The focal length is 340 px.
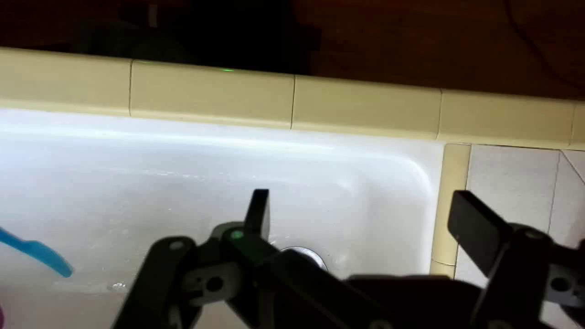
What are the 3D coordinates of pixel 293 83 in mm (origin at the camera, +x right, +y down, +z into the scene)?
(-2, -82, 333)

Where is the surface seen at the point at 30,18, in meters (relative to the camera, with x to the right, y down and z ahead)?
(-0.878, -0.488, 1.112)

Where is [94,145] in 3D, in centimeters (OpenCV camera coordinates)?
(-28.9, -2.9, 48.3)

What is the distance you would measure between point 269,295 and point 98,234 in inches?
20.25

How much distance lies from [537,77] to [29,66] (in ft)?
5.29

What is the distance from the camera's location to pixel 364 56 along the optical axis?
125.6 centimetres

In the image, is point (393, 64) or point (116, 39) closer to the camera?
point (116, 39)

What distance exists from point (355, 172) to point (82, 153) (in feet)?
1.32

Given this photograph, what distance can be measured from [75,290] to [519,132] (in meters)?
0.64

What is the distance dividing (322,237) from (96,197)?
1.157ft

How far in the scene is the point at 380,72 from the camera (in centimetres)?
127.0

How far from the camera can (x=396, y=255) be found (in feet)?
1.54

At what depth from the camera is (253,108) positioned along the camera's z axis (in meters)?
0.33

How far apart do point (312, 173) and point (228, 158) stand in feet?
0.43

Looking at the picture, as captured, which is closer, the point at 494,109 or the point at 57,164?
the point at 494,109

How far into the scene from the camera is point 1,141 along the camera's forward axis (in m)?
0.47

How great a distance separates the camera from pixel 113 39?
105.1cm

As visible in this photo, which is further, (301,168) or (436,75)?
(436,75)

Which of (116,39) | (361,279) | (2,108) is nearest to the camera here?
(361,279)

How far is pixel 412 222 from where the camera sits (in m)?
0.43

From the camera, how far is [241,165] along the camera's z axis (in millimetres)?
513

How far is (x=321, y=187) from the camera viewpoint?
53.2 cm

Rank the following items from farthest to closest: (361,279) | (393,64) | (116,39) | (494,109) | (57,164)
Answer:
(393,64) > (116,39) > (57,164) > (494,109) > (361,279)
